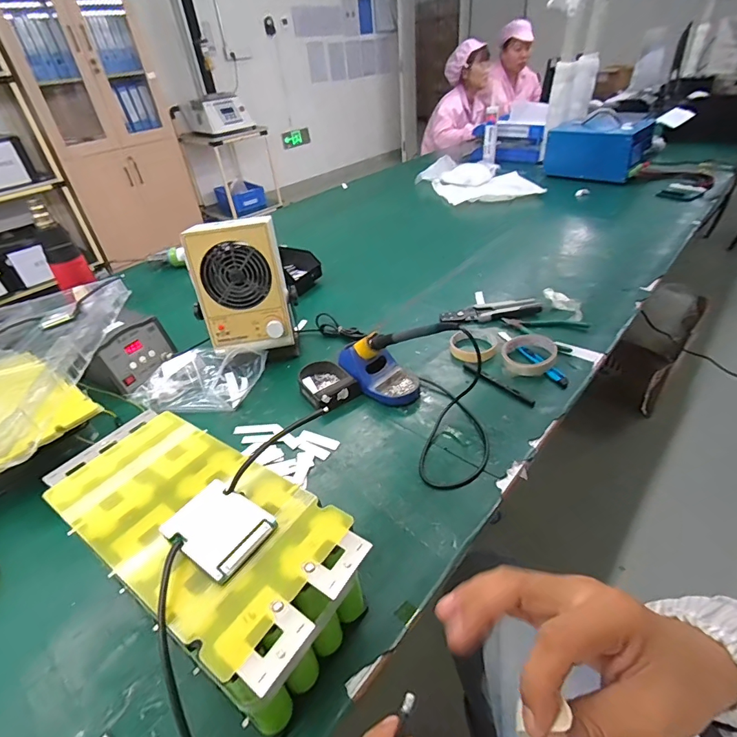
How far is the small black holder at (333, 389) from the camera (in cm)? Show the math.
Edges: (303, 396), (348, 373)
Real size ≈ 8.4 cm
Size in the image = √((348 - 303)² + (396 - 373)²) = 51 px
Focal length ≈ 420 px
Depth = focal length · real size / size in the image = 420 · 8.4 / 51 = 69.2 cm
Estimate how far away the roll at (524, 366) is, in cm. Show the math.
Edges: (500, 353), (557, 353)
Real size ≈ 9.7 cm
Size in the image = 557 - 500 = 57 px
Depth = focal length · real size / size in the image = 420 · 9.7 / 57 = 71.5 cm
